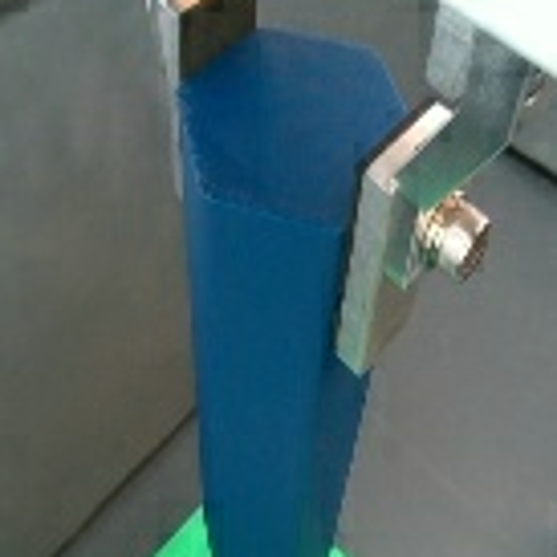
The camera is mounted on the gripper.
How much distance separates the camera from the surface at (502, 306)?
About 18.9 inches.

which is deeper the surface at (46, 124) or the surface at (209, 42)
The surface at (46, 124).

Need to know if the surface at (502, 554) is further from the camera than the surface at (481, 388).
No.

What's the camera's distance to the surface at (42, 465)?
About 13.9 inches.

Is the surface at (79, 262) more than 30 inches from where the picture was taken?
No.

